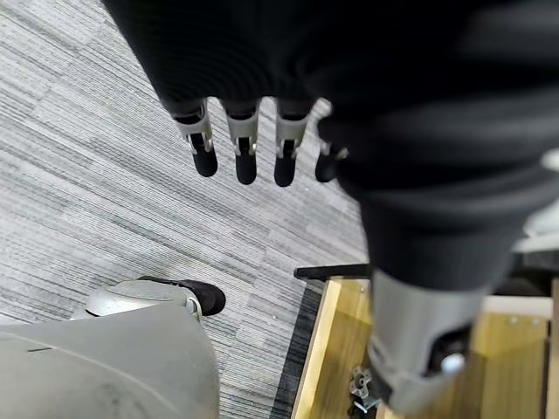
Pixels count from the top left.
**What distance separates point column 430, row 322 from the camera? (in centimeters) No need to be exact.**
6 cm.

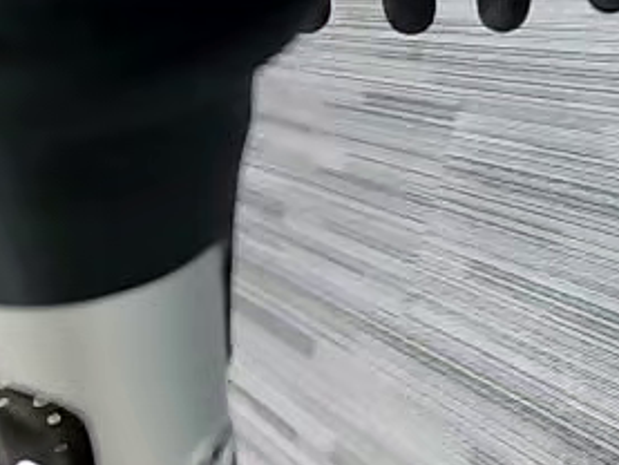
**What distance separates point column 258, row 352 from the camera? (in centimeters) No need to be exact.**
110 cm.

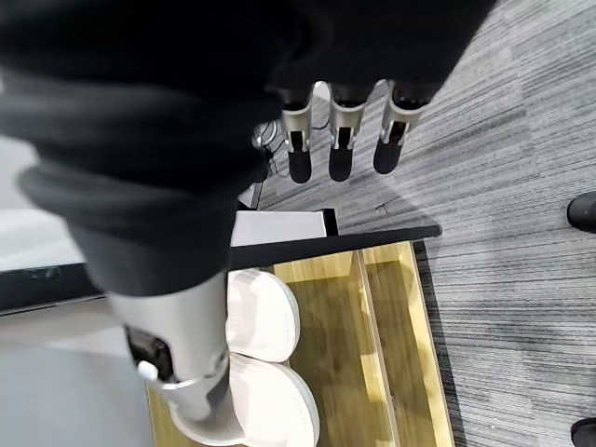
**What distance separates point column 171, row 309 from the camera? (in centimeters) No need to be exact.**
7 cm.

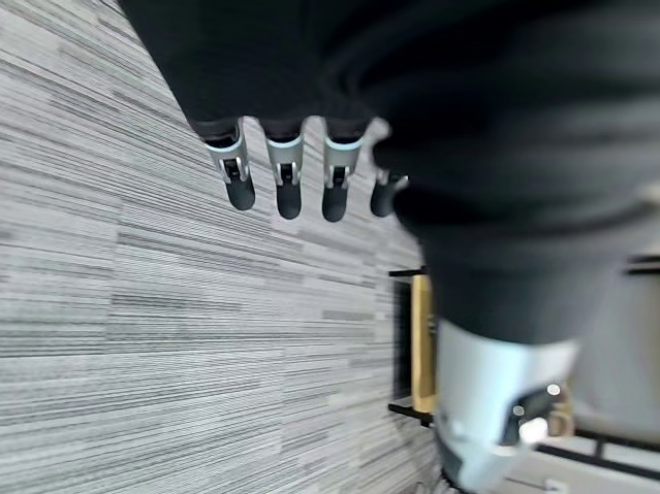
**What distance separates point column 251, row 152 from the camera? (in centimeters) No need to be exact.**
86 cm.

